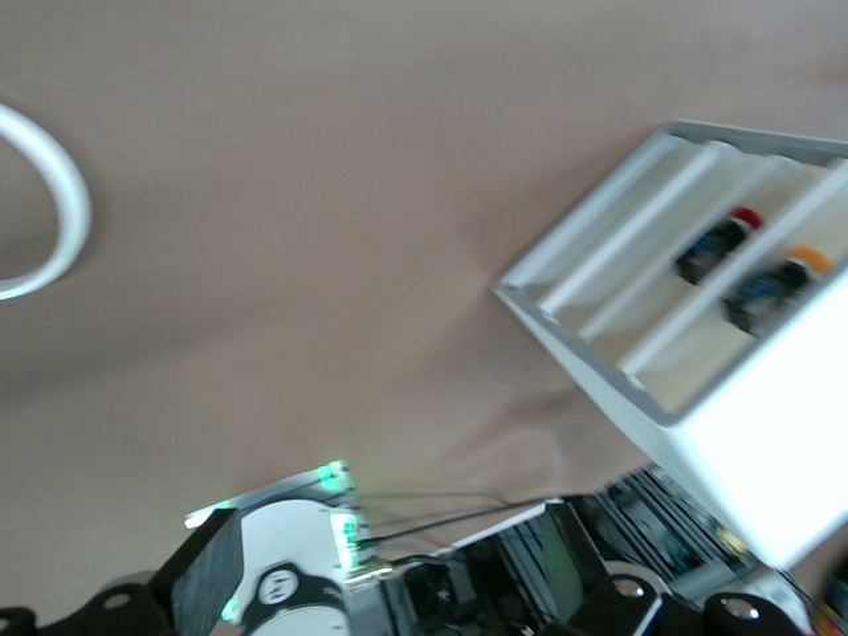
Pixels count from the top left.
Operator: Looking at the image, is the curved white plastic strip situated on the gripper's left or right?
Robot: Left.
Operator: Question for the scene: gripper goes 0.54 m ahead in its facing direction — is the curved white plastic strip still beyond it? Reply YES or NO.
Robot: NO.
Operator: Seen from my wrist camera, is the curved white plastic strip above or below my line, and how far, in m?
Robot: 0.160 m up.
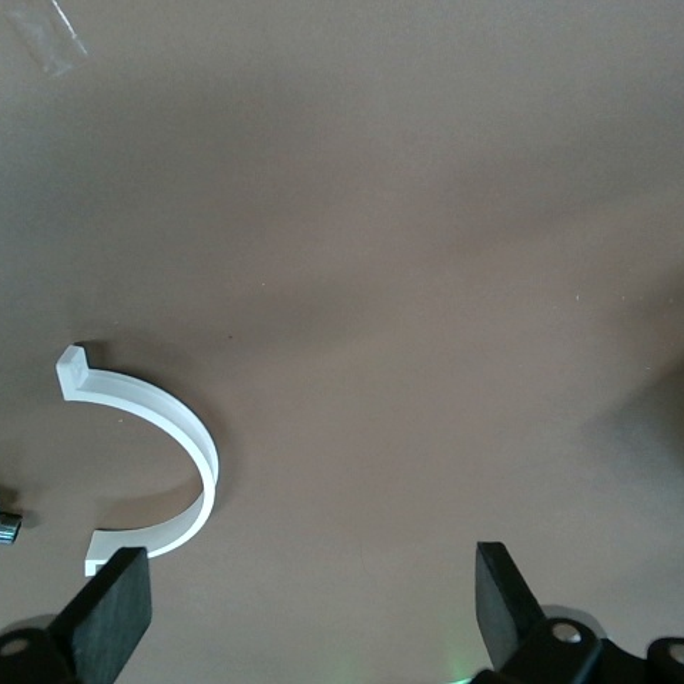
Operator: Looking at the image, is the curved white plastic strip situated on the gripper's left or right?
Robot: Left.
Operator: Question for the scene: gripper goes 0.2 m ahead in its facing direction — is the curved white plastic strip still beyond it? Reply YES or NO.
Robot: NO.
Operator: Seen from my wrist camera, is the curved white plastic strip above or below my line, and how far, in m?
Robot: 0.023 m up.
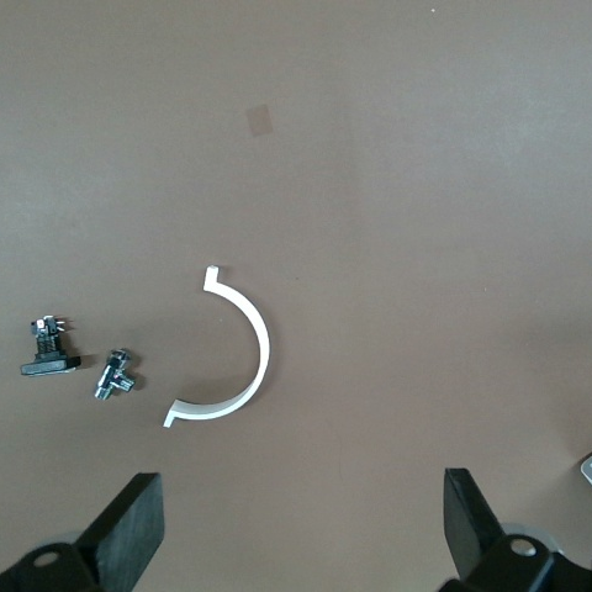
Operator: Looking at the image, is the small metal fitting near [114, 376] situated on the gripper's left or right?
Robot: Left.
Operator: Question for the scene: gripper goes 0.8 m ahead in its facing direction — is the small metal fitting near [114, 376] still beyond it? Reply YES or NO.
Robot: NO.
